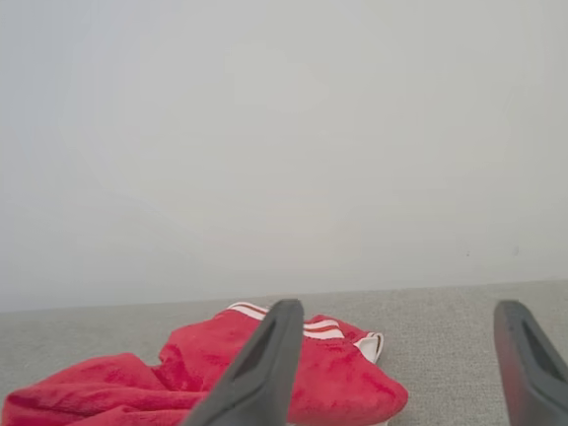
How far do you reckon the spot at pixel (184,176) is from the spot at pixel (85,33) in metres? 0.184
Which is closer to the camera if you compare the spot at pixel (449,154) and the spot at pixel (366,307)? spot at pixel (366,307)
which one is more distant the spot at pixel (526,181) or the spot at pixel (45,161) spot at pixel (45,161)
Checking: how far is the spot at pixel (526,181) from the spot at pixel (539,246) in metres? 0.087
For the log: distance between the spot at pixel (45,161) and the spot at pixel (366,307) in metres? 0.439
Is the gap between the camera and the spot at pixel (539,246) smaller than 1 m? yes
What's the depth of the spot at pixel (184,176) in this frame in metres? 0.622
